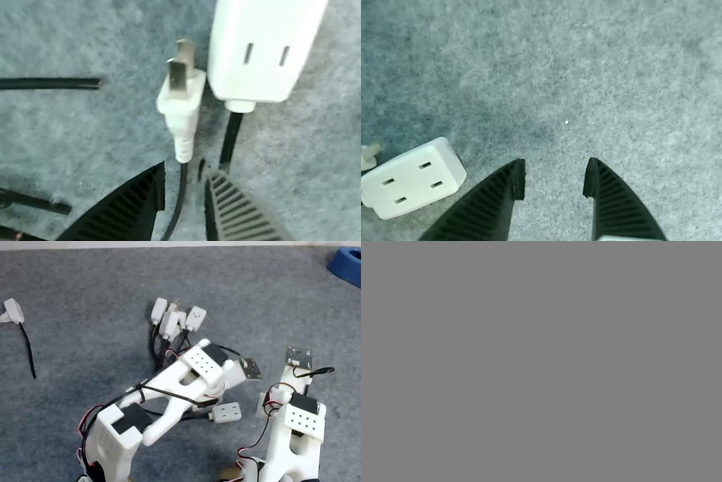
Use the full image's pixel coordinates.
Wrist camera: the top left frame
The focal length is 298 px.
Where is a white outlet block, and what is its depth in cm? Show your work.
Position in the image: (264, 29)
Opposite edges: (212, 28), (311, 45)
Apparent span = sqrt((311 - 212)^2 + (45 - 28)^2) = 100 px
True span ≈ 3.1 cm
Distance from the camera = focal length * true span / apparent span = 298 * 3.1 / 100 = 9.2 cm
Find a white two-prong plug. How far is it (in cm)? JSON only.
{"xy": [181, 99], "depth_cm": 9.9}
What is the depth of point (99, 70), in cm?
11.2
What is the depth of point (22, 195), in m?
0.143
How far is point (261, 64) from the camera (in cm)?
9.3
